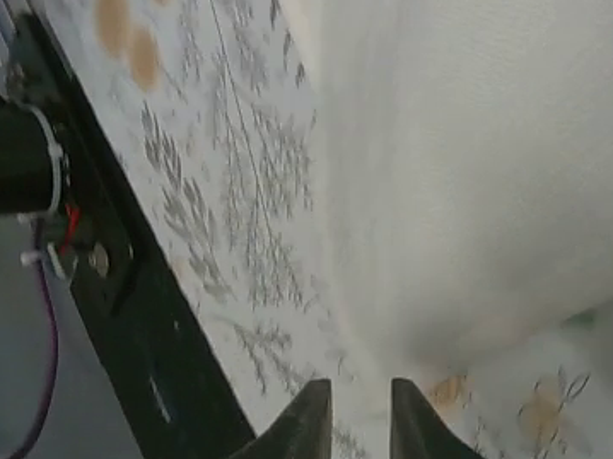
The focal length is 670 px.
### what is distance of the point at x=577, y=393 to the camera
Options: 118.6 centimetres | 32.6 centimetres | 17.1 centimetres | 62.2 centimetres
17.1 centimetres

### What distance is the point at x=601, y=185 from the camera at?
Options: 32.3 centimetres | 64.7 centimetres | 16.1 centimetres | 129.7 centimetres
16.1 centimetres

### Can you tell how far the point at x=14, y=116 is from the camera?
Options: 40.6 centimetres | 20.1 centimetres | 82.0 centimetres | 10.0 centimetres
40.6 centimetres

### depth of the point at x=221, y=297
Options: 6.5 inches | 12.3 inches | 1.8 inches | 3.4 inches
12.3 inches

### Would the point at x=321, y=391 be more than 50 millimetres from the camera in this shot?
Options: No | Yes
Yes

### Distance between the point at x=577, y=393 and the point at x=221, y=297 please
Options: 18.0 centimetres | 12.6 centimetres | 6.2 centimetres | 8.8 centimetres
18.0 centimetres

